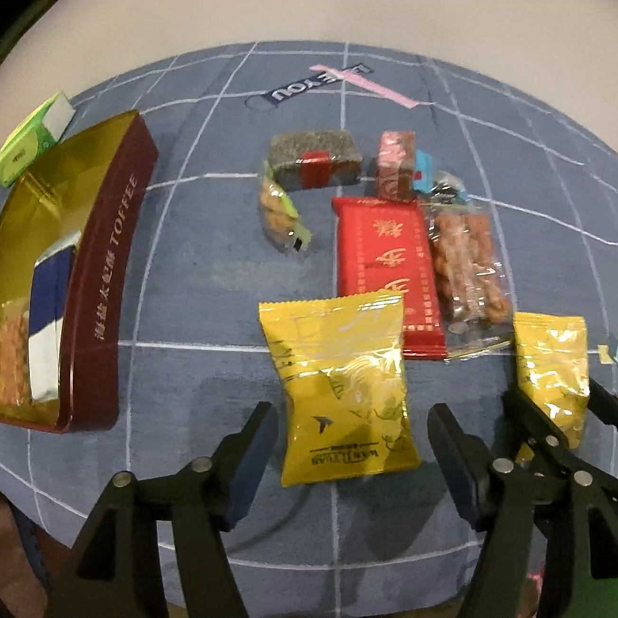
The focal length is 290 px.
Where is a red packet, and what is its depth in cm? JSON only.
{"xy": [385, 265], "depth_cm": 16.5}
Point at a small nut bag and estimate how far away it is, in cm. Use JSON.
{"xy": [275, 214], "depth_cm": 15.8}
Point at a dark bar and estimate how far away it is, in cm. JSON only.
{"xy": [314, 161], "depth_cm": 16.4}
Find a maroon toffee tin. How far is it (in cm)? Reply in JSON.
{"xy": [115, 265], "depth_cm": 14.1}
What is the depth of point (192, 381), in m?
0.146
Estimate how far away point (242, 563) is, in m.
0.120
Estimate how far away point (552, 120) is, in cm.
29.1
